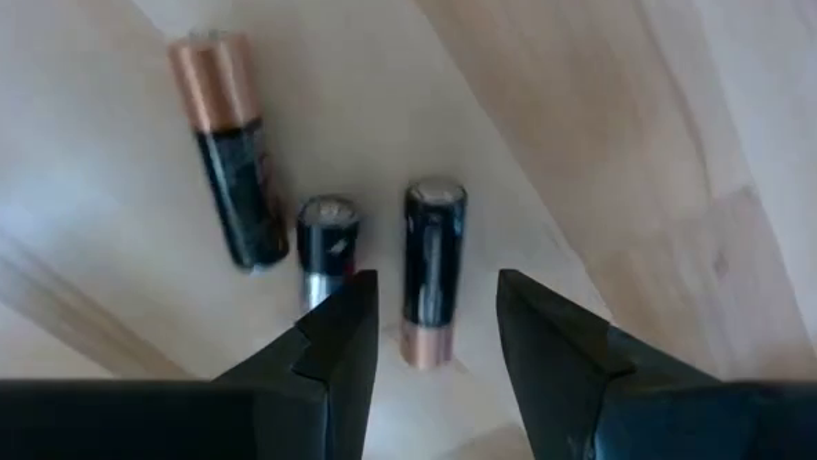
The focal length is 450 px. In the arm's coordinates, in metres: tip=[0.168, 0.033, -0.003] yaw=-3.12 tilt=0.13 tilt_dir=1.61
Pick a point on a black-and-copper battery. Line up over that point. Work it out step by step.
Black-and-copper battery: at (434, 195)
Going straight down, the gripper lands at: (435, 292)
Error right in the image ≈ -0.001 m
Error up in the image ≈ 0.026 m
Image right, in the arm's axes = (cos(yaw), sin(yaw)) = (cos(-3.12), sin(-3.12)) = (-1.000, -0.022)
Image up, in the arm's axes = (-sin(yaw), cos(yaw)) = (0.022, -1.000)
Move = error right × image right + error up × image up = -0.001 × (-1.000, -0.022) + 0.026 × (0.022, -1.000) = (0.002, -0.026) m
New position = tip + move = (0.168, 0.033) + (0.002, -0.026) = (0.170, 0.007) m
Length of the move = √(0.002² + (-0.026)²) = 0.026 m
Lined up before the move (within 0.02 m)? 0.026 ≥ 0.02, so no
